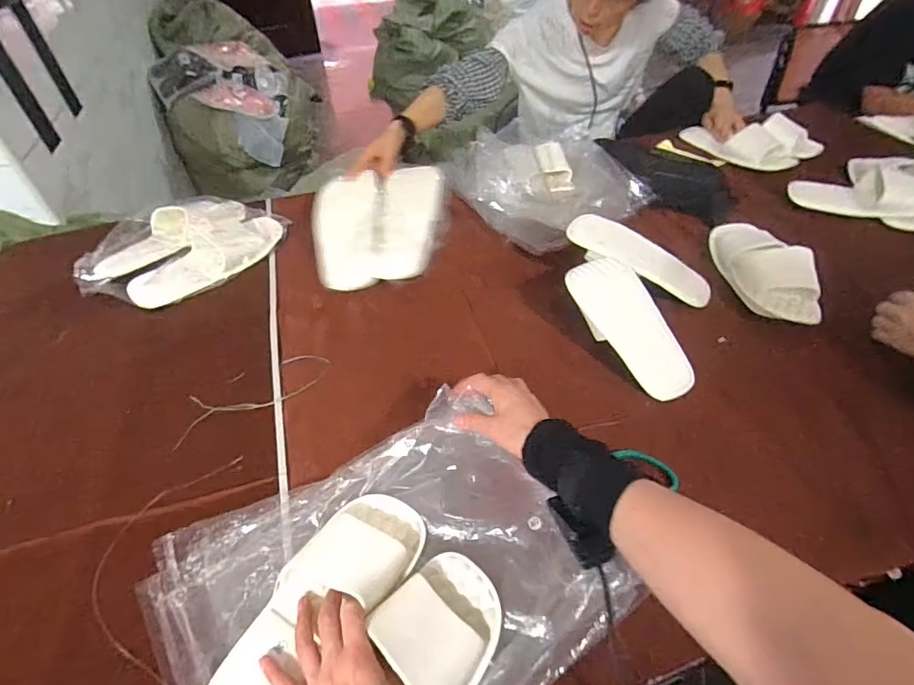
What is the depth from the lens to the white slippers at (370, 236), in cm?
85.2
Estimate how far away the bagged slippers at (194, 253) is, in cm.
83.6
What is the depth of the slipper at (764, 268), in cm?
75.7
